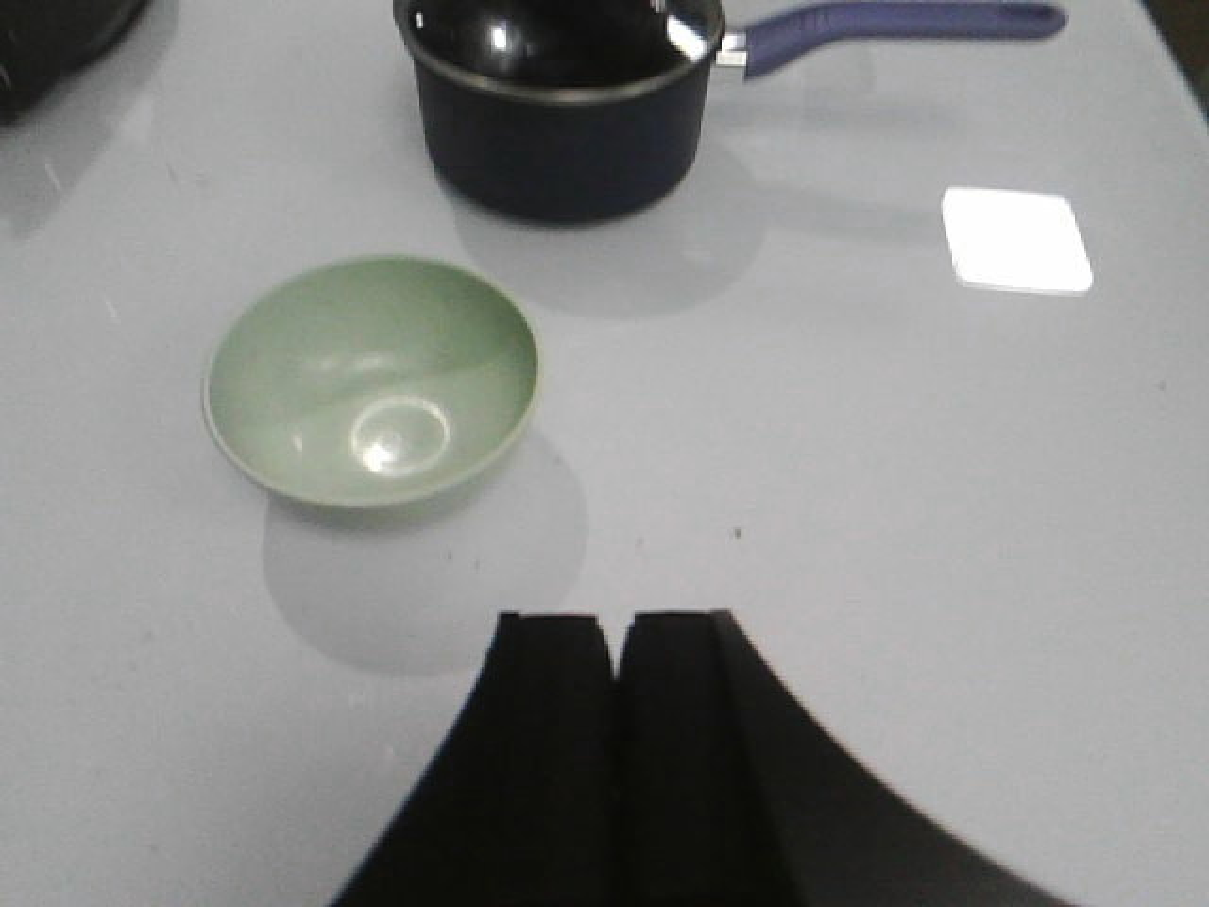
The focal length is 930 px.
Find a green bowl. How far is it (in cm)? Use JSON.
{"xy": [374, 382], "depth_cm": 45.0}
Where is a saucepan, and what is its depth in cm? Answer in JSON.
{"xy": [560, 104], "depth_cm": 44.9}
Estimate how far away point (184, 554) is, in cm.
39.0
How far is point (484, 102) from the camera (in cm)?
45.7
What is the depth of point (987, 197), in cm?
55.1
